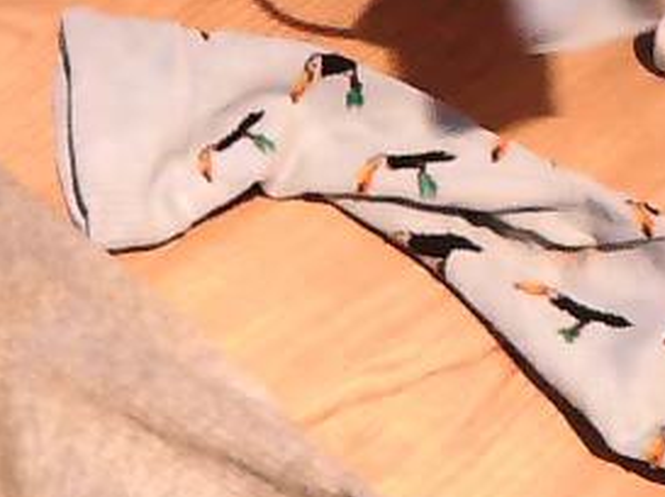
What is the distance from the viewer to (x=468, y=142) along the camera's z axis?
336mm

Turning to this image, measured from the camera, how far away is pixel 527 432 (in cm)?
31.0

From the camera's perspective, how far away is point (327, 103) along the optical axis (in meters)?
0.336

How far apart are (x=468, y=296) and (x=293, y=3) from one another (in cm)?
12.4

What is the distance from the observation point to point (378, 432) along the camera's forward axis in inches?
11.81

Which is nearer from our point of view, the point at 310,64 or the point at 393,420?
the point at 393,420

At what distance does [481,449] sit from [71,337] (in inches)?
4.56

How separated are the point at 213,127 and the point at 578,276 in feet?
0.372

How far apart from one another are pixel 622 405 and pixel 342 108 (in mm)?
118

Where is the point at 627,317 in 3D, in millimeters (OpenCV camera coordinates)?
(82, 20, 316)

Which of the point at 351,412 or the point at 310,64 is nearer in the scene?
the point at 351,412

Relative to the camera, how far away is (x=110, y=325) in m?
0.286

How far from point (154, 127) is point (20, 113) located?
0.044 metres

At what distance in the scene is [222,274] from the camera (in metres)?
0.316

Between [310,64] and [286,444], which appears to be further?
[310,64]

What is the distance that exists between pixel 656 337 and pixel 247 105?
13.4cm

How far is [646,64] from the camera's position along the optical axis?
1.312 feet

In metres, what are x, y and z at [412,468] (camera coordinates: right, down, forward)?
(0.022, 0.060, 0.296)

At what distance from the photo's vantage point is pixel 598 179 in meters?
0.367

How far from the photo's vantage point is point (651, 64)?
0.400 m

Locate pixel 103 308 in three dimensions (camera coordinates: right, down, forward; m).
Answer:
(-0.061, 0.016, 0.288)
